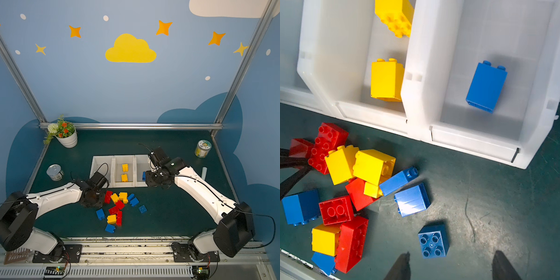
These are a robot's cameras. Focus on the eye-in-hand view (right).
How far are the tips of the gripper jaws from the loose blue brick at pixel (433, 240)?
[A] 70.2 cm
[B] 42.3 cm
[C] 25.5 cm
[D] 15.4 cm
Answer: [D]
